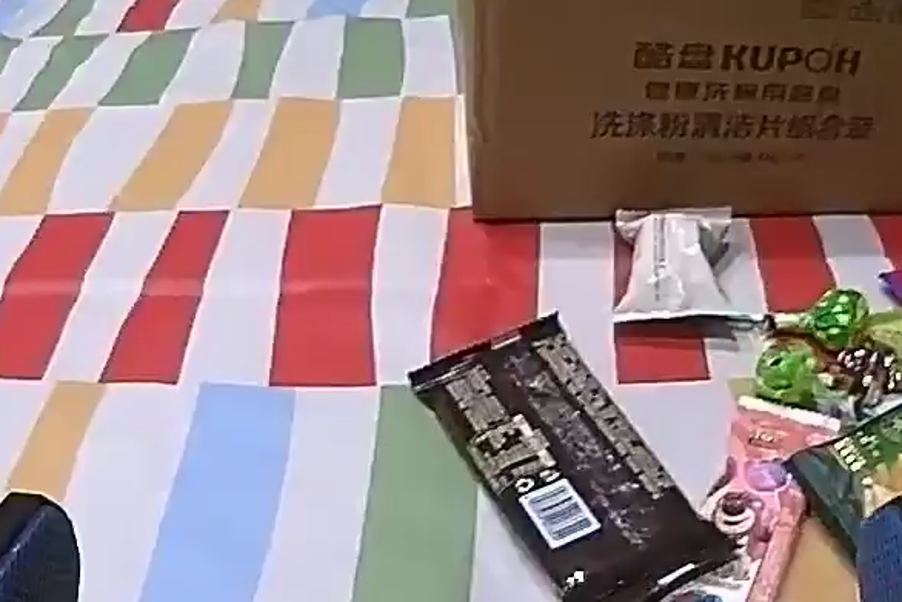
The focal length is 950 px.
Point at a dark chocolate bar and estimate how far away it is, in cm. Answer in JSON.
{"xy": [611, 530], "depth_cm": 28.3}
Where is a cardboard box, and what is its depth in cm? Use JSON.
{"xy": [679, 22], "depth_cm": 37.4}
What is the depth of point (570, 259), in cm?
41.9
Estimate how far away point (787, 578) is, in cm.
28.4
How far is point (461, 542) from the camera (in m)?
0.300
